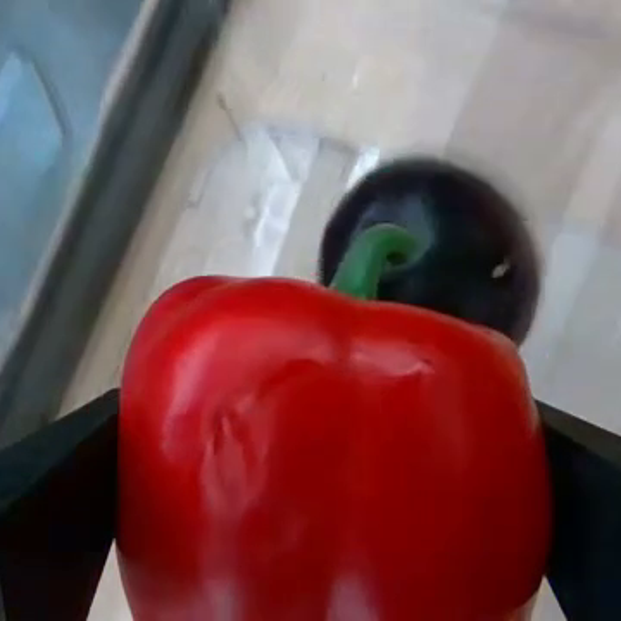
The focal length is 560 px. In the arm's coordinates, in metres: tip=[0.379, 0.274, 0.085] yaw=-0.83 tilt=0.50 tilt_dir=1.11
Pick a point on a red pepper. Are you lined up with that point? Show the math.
Red pepper: at (335, 475)
Going straight down, the gripper lands at: (325, 413)
Gap right in the image ≈ 0.005 m
Gap up in the image ≈ -0.006 m
Image right, in the arm's axes = (cos(yaw), sin(yaw)) = (cos(-0.83), sin(-0.83)) = (0.675, -0.738)
Image up, in the arm's axes = (-sin(yaw), cos(yaw)) = (0.738, 0.675)
Move = gap right * image right + gap up * image up = 0.005 * (0.675, -0.738) + (-0.006) * (0.738, 0.675) = (-0.001, -0.008) m
New position = tip + move = (0.379, 0.274) + (-0.001, -0.008) = (0.378, 0.266) m
Distance to move = sqrt((-0.001)^2 + (-0.008)^2) = 0.008 m
Lined up (within 0.02 m)? 0.008 < 0.02, so yes
